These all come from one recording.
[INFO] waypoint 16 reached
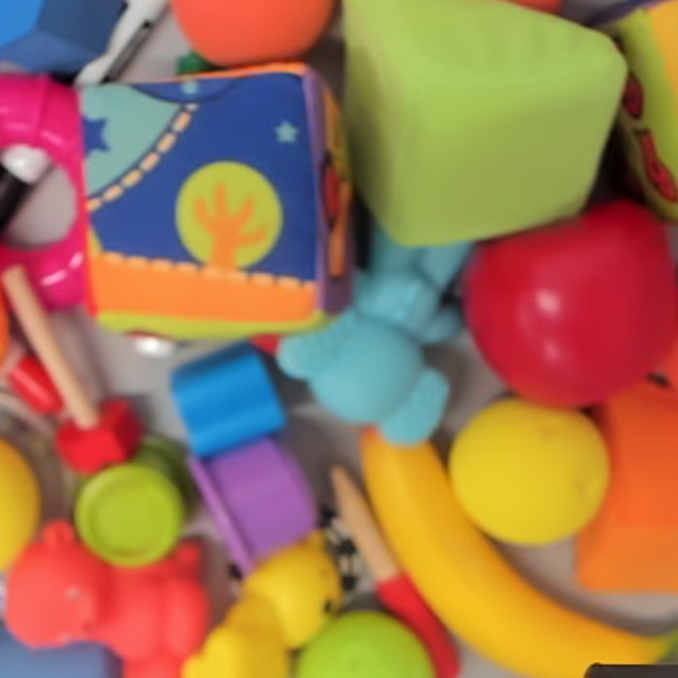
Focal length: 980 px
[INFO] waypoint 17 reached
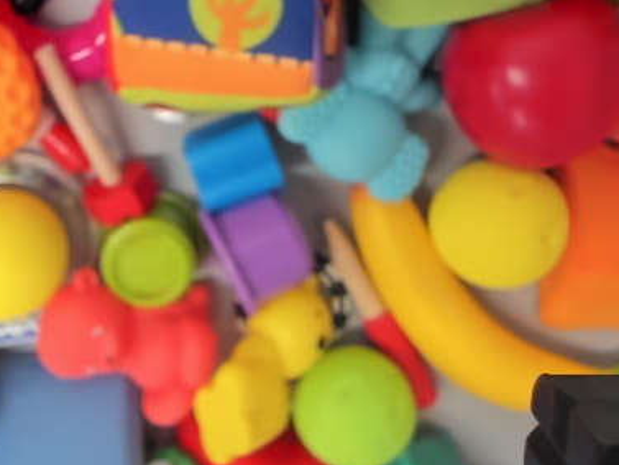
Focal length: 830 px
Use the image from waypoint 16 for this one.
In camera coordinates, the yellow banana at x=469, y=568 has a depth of 17 inches.
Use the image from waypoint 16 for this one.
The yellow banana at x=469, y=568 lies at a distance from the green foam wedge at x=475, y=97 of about 8 inches.
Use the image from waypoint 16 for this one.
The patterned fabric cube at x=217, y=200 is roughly 4 inches across.
